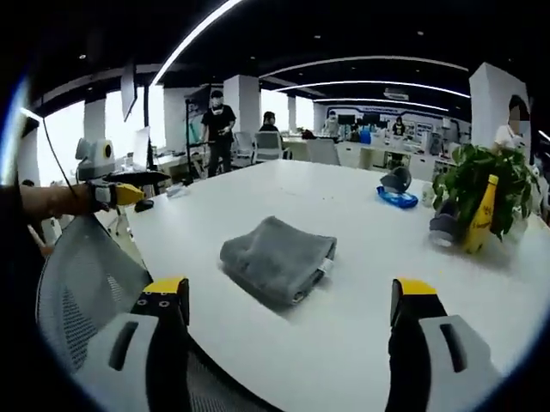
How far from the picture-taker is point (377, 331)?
0.182m

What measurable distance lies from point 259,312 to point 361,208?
0.465 metres

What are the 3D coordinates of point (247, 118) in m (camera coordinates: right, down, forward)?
(-0.993, -2.096, 4.320)

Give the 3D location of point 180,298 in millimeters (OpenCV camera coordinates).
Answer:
(-59, 56, 78)

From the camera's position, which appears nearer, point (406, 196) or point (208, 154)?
point (406, 196)

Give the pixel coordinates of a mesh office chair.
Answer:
(82, 283)

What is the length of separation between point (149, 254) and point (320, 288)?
40.6 centimetres

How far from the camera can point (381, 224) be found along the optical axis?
461 millimetres

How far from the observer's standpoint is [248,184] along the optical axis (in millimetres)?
846

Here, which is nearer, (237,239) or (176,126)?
(237,239)

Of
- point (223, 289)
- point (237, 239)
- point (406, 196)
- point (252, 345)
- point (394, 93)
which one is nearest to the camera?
point (252, 345)

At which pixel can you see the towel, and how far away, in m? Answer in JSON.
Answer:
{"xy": [277, 257], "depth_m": 0.310}

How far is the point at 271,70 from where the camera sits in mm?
3949

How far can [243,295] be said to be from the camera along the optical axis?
266 millimetres

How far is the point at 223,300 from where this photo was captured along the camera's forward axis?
25.2 centimetres

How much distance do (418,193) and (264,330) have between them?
0.828m

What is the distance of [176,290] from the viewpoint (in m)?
0.082

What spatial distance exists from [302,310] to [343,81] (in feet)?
19.150

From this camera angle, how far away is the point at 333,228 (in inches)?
17.98
